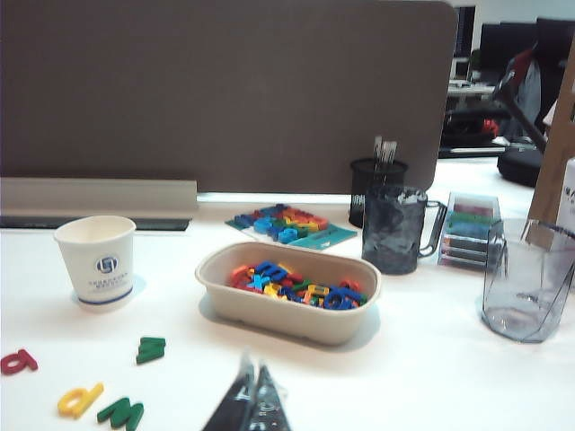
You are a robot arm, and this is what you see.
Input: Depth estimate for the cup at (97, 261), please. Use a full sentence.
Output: The camera is separated from the cup at (97, 261) by 40.1 centimeters.
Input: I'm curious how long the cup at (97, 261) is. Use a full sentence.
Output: The physical length of the cup at (97, 261) comes to roughly 9.6 centimeters.
